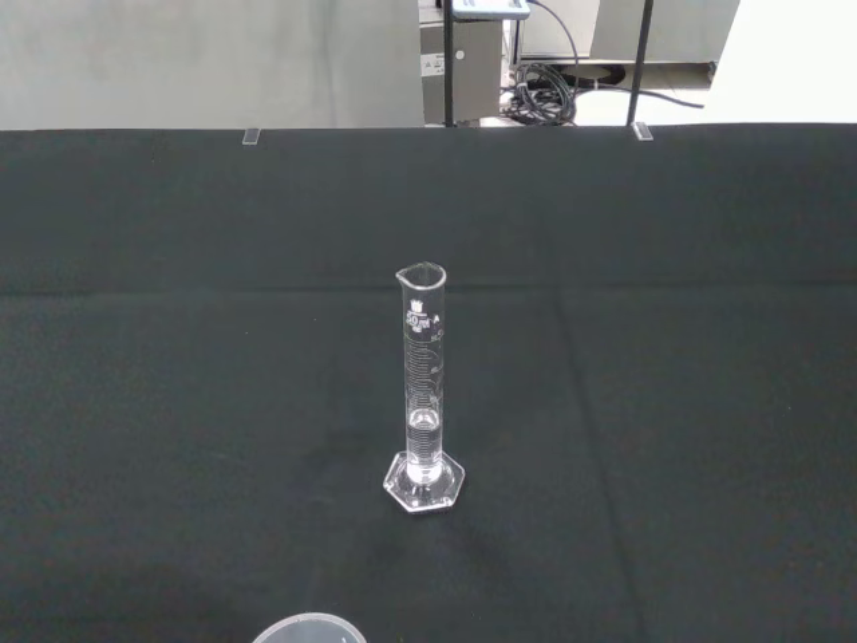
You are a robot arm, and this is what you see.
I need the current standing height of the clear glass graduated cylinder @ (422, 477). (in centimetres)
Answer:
around 19.6cm
